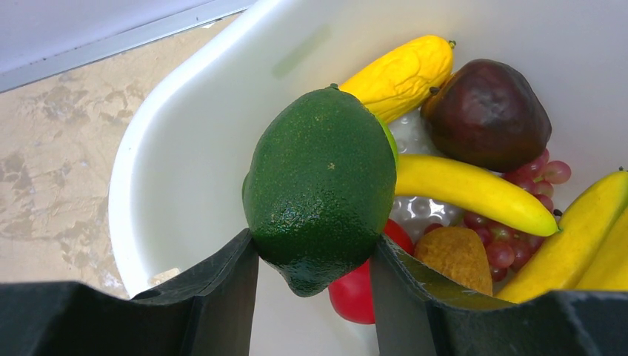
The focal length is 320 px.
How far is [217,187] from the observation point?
0.229m

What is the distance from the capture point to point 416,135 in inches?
10.85

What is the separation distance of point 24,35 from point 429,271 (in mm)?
463

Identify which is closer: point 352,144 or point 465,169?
point 352,144

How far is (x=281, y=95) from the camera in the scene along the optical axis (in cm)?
22.3

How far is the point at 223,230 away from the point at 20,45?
34.2 cm

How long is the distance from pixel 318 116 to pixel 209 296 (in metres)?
0.074

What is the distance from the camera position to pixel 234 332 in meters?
0.100

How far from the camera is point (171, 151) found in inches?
7.16

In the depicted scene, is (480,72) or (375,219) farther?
(480,72)

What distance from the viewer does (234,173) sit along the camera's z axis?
24.2 cm

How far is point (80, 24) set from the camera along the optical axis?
0.338 m

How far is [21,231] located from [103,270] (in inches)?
4.67

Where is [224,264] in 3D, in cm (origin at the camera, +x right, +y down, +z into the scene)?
(-2.9, 2.5, 9.7)

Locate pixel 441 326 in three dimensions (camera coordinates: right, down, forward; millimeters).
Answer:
(24, 29, 65)

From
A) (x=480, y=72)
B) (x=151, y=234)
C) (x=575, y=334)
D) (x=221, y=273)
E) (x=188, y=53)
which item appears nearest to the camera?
(x=575, y=334)

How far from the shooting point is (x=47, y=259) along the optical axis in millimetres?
355

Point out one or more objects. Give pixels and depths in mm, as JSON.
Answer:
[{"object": "banana", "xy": [467, 189], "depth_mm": 219}, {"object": "dark red apple", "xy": [489, 111], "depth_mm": 205}, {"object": "dark green lime-like fake fruit", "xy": [322, 186], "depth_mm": 114}]
